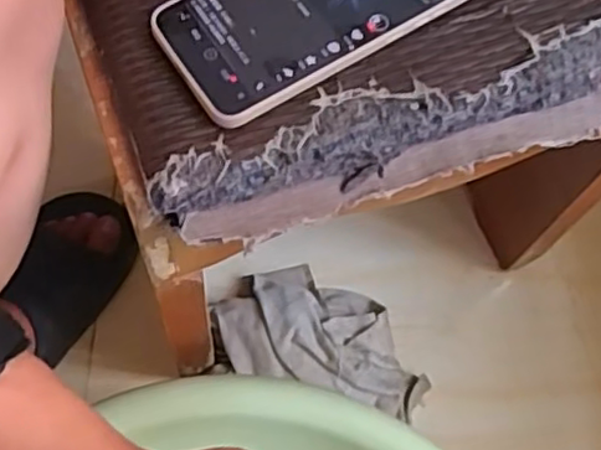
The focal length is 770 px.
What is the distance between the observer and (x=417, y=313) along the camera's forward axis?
0.792 meters

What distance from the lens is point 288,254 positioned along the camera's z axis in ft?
2.642

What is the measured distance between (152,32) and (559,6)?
8.51 inches

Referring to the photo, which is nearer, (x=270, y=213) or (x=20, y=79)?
(x=20, y=79)

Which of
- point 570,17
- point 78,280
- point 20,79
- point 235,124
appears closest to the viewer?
point 20,79

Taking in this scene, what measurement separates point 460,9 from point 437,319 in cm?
43.0

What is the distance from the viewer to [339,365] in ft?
2.339

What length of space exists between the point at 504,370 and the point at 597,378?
0.295ft

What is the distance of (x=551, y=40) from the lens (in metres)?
0.416

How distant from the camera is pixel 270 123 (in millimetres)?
384

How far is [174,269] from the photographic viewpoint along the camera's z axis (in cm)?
45.8

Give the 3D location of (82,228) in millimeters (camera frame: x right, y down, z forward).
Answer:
(-224, 4, 766)

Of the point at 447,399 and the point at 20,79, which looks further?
the point at 447,399

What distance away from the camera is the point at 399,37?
40.3cm

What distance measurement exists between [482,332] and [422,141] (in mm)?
422

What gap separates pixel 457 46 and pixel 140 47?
16.6 centimetres

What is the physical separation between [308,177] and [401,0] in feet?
0.347

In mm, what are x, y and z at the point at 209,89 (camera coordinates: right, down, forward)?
(-46, -67, 377)

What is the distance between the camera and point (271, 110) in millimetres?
385

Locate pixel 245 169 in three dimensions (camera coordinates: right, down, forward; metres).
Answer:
(-0.028, -0.028, 0.377)

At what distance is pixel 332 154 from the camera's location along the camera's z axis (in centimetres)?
39.0

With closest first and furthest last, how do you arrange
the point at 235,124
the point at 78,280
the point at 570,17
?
the point at 235,124, the point at 570,17, the point at 78,280
